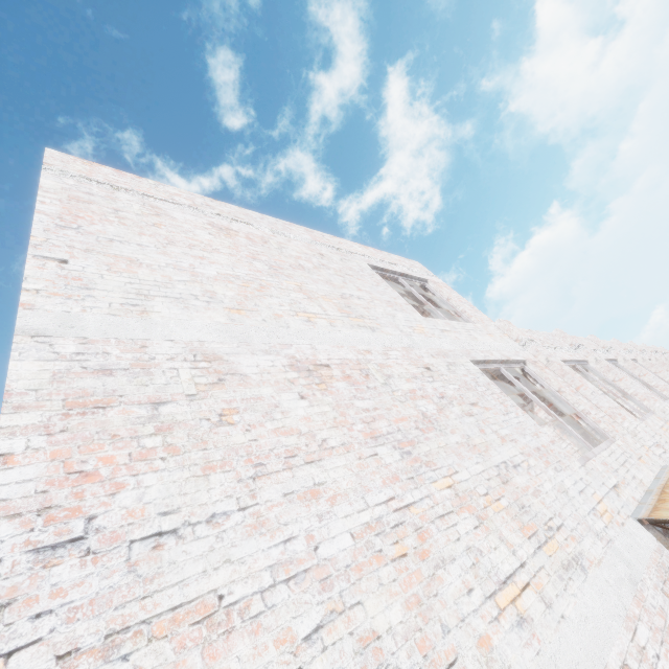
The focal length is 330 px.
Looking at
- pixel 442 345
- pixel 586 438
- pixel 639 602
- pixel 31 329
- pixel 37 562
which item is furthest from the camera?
pixel 586 438

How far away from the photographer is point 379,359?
15.0 ft

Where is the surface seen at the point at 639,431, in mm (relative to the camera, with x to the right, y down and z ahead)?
(6127, 1944, 6727)

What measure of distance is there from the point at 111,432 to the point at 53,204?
11.3 ft

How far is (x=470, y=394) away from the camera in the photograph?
4945mm

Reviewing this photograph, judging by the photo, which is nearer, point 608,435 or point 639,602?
point 639,602

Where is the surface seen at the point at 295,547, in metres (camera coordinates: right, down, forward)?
(-0.24, 1.32, 2.08)

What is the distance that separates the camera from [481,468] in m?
3.60

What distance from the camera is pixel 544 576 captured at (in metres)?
2.79

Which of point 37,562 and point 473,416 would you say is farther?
point 473,416

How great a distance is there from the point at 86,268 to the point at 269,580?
3.27 metres

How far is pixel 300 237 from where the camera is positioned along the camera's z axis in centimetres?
744

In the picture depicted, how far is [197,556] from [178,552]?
0.10 m

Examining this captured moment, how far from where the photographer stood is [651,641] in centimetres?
275

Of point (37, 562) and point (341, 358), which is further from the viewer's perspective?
point (341, 358)

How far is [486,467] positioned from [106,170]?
23.3ft

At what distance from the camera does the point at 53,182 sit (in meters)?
4.42

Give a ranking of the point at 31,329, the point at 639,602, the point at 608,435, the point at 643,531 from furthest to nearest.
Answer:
the point at 608,435, the point at 643,531, the point at 639,602, the point at 31,329

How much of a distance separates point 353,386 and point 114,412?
228 cm

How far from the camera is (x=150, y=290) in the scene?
138 inches

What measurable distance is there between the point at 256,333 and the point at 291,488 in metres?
1.83

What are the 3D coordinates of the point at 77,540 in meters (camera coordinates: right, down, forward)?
(-1.26, 1.01, 1.64)

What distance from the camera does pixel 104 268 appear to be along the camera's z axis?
3.45m
